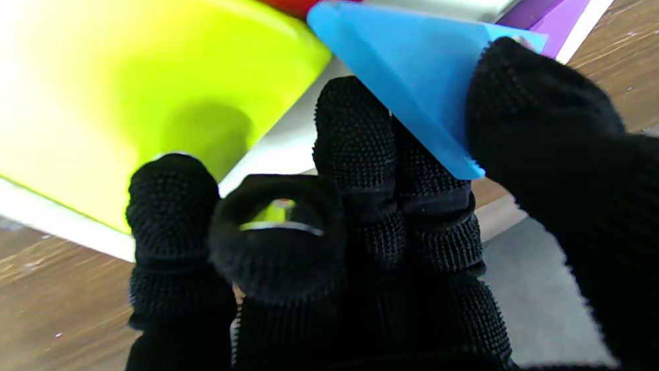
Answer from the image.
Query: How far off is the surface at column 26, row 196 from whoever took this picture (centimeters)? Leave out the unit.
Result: 7.7
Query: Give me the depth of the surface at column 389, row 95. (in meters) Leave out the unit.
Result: 0.081
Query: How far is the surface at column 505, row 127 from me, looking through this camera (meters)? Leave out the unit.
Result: 0.071
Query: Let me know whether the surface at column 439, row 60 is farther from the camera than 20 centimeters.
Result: no
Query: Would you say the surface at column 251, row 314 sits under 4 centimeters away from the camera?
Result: no
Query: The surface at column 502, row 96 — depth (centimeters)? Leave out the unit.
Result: 7.2
